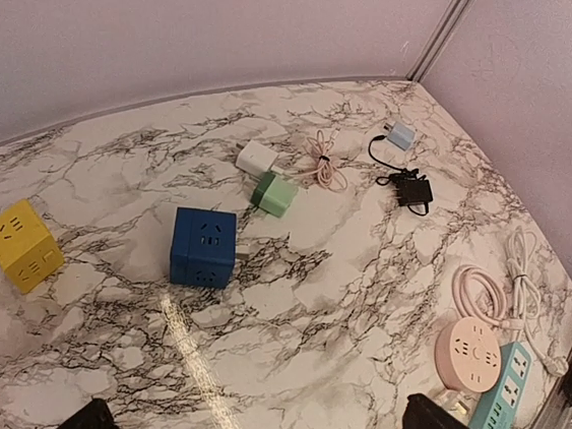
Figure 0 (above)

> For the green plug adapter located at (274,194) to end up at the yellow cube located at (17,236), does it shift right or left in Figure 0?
left
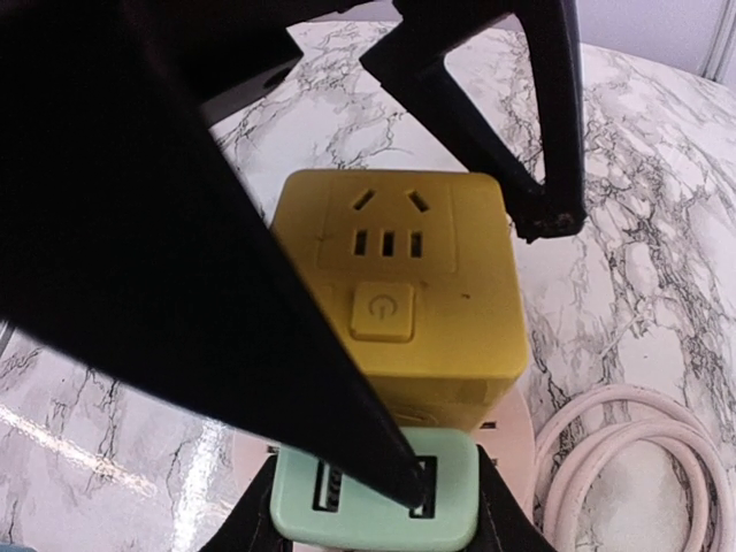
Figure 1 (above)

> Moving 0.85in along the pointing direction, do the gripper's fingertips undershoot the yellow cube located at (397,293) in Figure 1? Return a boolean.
false
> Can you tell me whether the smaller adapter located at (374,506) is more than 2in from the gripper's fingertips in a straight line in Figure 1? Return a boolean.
false
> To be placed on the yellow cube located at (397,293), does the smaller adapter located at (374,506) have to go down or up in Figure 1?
up
